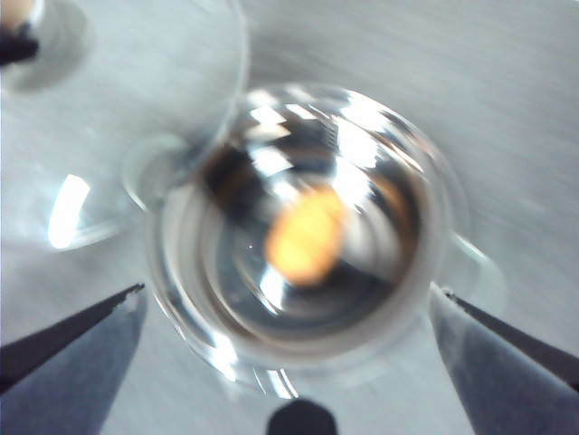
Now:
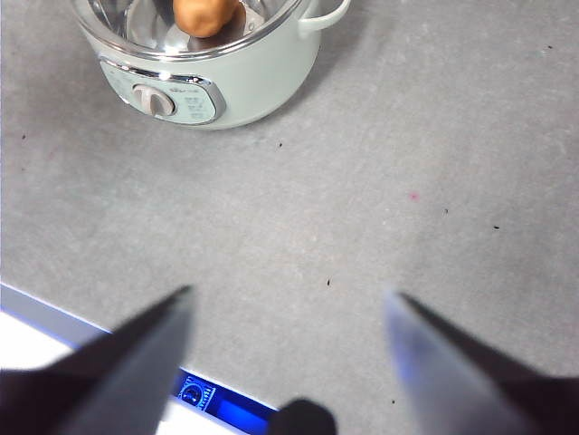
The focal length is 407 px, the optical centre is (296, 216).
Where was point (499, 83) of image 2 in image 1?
out of view
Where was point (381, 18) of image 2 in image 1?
[505, 224]
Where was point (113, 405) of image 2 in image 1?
on the gripper
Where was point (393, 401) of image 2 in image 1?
out of view
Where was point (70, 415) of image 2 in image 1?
on the gripper
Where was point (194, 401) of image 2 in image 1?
out of view
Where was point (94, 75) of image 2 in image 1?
hidden
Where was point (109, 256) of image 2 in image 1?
out of view
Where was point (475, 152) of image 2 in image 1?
out of view
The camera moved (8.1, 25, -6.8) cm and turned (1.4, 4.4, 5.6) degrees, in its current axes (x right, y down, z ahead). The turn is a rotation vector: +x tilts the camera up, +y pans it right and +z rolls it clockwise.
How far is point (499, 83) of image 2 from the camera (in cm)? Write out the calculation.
Same point in image 1: out of view, so can't triangulate
Depth by eye ~ 48.5 cm
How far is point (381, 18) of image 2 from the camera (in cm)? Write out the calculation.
Same point in image 1: (505, 224)
Lens distortion: small
Corrected for the turn = (505, 224) rotated by (-1.4, -4.4, -5.6) degrees = (467, 215)
Parallax in y = 215 - 18 = 197 px
Pixels from centre = 215 - 216 = -1 px
Depth = (focal length * move down - pixels from centre * move ahead) / parallax = (407 * 25 - (-1) * (-6.8)) / 197 = (10175 - 6.8) / 197 = 10168.2 / 197 = 51.6 cm
